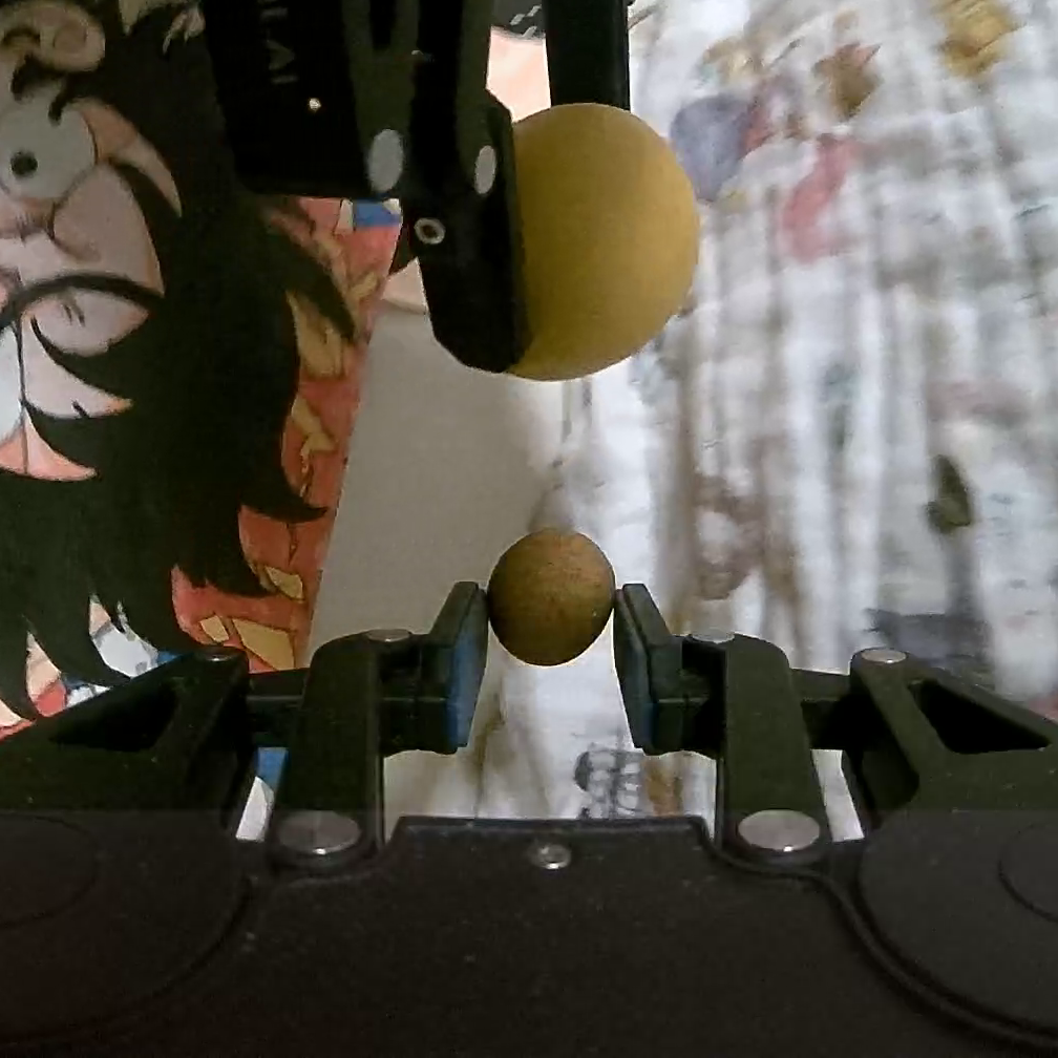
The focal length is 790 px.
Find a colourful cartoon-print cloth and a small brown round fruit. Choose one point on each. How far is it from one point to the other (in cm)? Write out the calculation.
Colourful cartoon-print cloth: pixel (17, 281), depth: about 15.0 cm
Small brown round fruit: pixel (550, 596), depth: about 15.0 cm
Offset across the image: about 14.0 cm
Depth offset = 15.0 - 15.0 = 0.0 cm
Straight-line distance = sqrt(offset across the image^2 + depth offset^2) = sqrt(14.0^2 + 0.0^2) = 14.0 cm
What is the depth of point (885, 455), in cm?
18.1
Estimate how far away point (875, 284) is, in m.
0.193
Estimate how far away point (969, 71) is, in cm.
18.0
